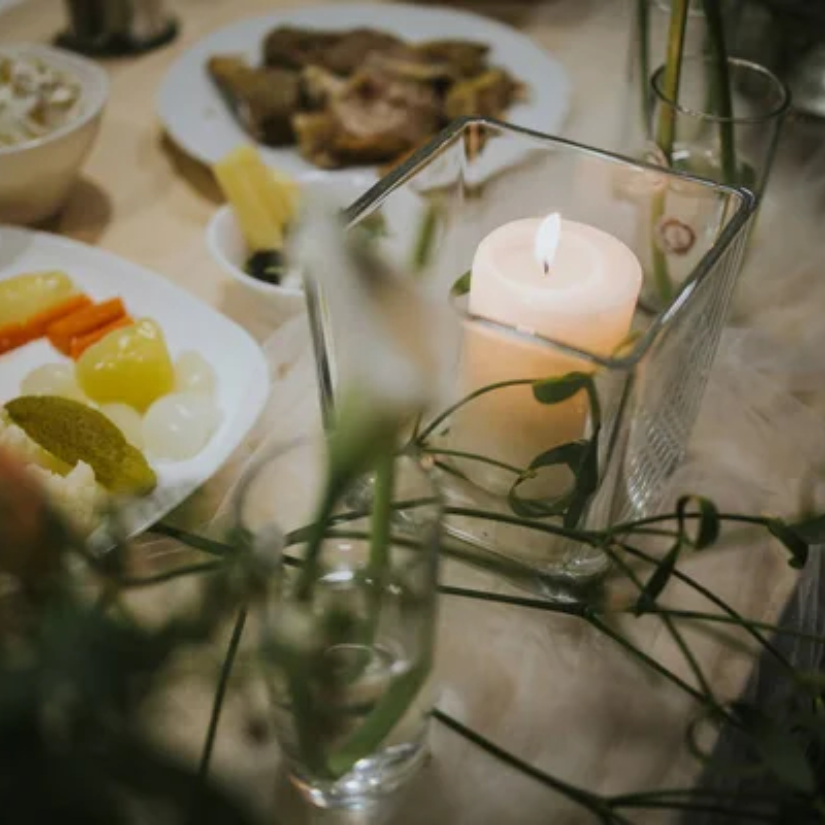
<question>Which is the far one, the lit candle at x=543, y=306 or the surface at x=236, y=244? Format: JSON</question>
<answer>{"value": "surface at x=236, y=244"}</answer>
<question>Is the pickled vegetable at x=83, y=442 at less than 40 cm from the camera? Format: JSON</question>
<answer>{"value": false}</answer>
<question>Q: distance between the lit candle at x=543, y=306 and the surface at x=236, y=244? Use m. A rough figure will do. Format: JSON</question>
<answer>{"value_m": 0.23}</answer>
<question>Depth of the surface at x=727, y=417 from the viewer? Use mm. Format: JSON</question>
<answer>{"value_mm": 700}</answer>
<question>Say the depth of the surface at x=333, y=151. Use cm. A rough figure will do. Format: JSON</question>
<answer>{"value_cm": 87}</answer>
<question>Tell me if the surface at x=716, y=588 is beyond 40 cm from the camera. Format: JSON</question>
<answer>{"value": true}</answer>
